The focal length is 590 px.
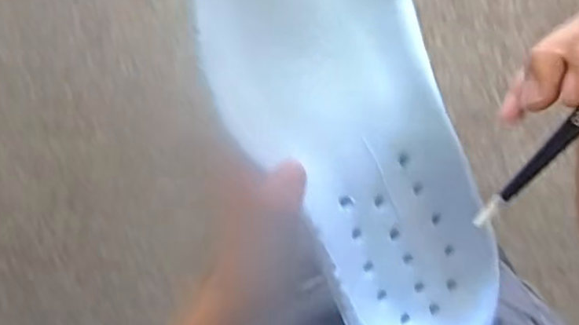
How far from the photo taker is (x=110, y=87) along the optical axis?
1.302m

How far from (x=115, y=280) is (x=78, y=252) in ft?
0.352

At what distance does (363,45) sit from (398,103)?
0.131ft

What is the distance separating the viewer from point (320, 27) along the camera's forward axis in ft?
1.069

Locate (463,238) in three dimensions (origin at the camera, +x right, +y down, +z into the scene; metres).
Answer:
(0.111, 0.047, 0.385)

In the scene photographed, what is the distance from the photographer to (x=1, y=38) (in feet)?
4.211

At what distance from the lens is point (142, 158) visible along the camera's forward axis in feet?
4.399

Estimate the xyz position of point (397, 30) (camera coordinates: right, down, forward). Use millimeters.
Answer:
(62, -76, 332)

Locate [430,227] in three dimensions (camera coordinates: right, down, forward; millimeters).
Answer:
(89, 40, 380)

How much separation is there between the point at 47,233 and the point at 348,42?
1.206 meters

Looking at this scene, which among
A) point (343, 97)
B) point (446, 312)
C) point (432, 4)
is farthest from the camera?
point (432, 4)

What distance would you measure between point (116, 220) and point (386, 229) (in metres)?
1.101

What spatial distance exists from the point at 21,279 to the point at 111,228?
0.813 feet

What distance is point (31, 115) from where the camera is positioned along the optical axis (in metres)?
1.303

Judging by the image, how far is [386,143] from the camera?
1.145 ft

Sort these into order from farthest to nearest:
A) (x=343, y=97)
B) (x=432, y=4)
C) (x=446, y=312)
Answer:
(x=432, y=4)
(x=446, y=312)
(x=343, y=97)

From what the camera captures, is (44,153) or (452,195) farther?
(44,153)

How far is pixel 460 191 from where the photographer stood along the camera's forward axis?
1.205 feet

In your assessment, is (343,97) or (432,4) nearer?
(343,97)

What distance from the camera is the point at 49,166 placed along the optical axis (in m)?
1.324

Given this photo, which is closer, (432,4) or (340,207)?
(340,207)

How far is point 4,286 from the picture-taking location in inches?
54.66
